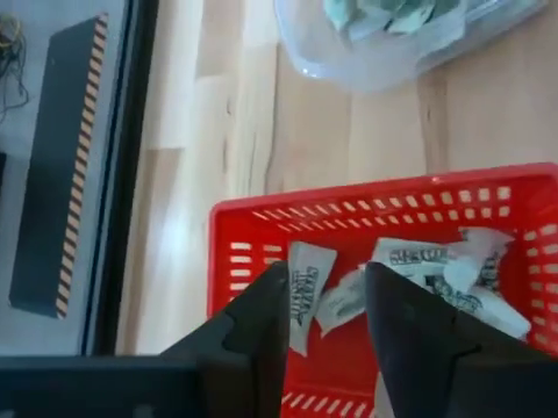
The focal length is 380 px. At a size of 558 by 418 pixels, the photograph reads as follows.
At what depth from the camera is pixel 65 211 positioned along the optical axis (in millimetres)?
1694

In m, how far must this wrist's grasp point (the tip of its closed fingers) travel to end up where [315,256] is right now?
0.10

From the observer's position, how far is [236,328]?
0.07 metres

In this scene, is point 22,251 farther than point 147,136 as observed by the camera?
Yes

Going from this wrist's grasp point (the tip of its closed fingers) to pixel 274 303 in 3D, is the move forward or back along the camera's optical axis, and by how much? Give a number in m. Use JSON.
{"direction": "back", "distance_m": 0.031}

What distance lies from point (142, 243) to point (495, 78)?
25.7 cm

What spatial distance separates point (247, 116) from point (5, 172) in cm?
226.7

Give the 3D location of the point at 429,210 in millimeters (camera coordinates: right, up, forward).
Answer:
(67, -1, 165)

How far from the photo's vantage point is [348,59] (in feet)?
0.75

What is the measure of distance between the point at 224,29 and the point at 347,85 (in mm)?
117

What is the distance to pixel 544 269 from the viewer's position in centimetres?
13.8

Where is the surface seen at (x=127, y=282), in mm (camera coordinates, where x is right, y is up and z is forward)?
(-117, -57, 296)

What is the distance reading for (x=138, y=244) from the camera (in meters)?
0.29

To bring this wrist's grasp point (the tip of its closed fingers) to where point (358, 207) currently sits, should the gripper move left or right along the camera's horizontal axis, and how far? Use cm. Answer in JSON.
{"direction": "right", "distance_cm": 2.2}

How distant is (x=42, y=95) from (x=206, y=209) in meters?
2.13

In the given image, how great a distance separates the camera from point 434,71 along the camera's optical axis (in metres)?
0.20

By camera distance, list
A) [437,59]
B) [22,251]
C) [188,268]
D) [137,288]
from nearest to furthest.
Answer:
[437,59] < [188,268] < [137,288] < [22,251]

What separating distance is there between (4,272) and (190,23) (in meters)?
2.09

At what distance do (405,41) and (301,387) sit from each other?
0.647 ft

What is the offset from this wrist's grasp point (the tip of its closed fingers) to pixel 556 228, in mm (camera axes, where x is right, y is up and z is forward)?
(80, 14, 14)

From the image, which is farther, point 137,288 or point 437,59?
point 137,288

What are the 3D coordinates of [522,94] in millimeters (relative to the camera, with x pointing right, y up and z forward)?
(118, 56, 177)

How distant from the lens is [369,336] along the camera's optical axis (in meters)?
0.19

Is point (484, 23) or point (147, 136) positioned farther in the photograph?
point (147, 136)

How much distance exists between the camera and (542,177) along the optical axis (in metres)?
0.12

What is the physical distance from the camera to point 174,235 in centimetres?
27.8

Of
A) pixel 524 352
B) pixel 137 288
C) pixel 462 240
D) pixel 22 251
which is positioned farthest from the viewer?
pixel 22 251
